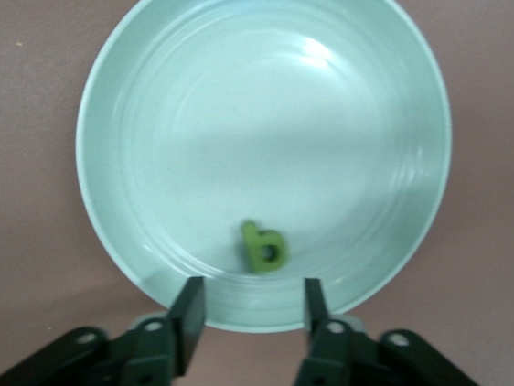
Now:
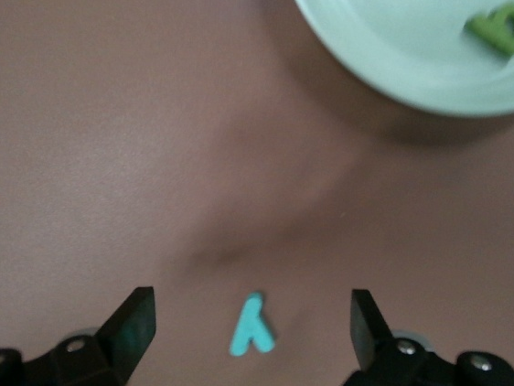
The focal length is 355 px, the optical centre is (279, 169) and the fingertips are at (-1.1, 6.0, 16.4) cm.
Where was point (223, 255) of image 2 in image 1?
out of view
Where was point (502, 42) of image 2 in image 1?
[255, 258]
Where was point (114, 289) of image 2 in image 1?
out of view
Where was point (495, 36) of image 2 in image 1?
[254, 249]
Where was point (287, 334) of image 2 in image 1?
out of view
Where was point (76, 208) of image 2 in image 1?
out of view
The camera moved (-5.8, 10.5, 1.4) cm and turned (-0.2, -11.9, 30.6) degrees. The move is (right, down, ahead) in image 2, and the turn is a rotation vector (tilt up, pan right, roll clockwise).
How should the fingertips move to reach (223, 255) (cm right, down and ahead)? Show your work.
Same point in image 1: out of view, so can't triangulate
Depth ≈ 19.8 cm
Right of the camera = (x − centre x) × depth / focal length = (223 − 279) × 19.8 / 355 = -3.1 cm
Down from the camera = (y − centre y) × depth / focal length = (255 − 169) × 19.8 / 355 = 4.8 cm
Offset = (right, down, depth) − fingertips = (-3.1, 4.8, 19.8) − (-1.1, 6.0, 16.4) = (-2.0, -1.2, 3.4) cm
Between the fingers? no
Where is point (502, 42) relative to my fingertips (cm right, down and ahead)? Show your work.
Same point in image 1: (255, 258)
Lens distortion: small
With the camera's turn undone = (255, 258) rotated by (0.2, 11.9, -30.6) degrees = (375, 239)
Disparity in y = 239 − 42 = 197 px
Pixels from centre = 239 − 169 = 70 px
Depth = (focal length × move down − pixels from centre × move ahead) / disparity = (355 × 10.5 − 70 × 1.4) / 197 = (3727.5 − 98) / 197 = 3629.5 / 197 = 18.4 cm
Right of the camera ≈ 11.7 cm
Down from the camera ≈ -6.7 cm
Offset = (right, down, depth) − fingertips = (11.7, -6.7, 18.4) − (-1.1, 6.0, 16.4) = (12.8, -12.7, 2.0) cm
Between the fingers? no
